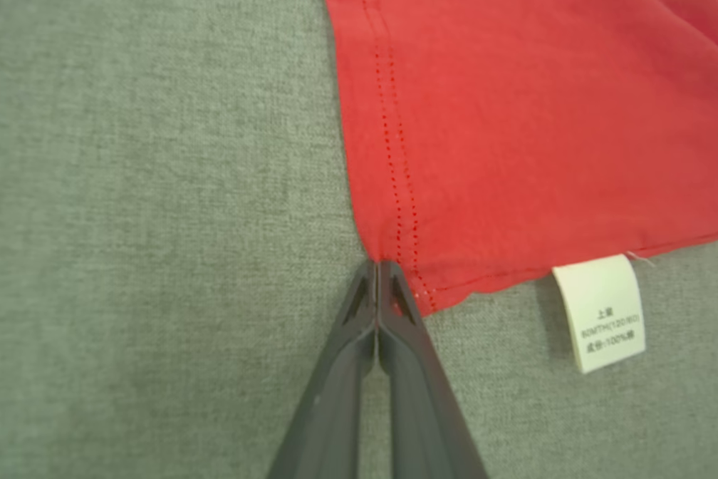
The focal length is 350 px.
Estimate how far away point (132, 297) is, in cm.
7.9
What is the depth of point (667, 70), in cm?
14.0
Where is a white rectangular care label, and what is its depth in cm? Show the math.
Position in the image: (600, 313)
Edge pixels: (590, 261), (617, 361)
Apparent size = √((617 − 590)² + (361 − 261)²) = 104 px
True size ≈ 3.1 cm
Depth = focal length × true size ÷ apparent size = 350 × 3.1 ÷ 104 = 10.4 cm
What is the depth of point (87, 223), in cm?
7.8
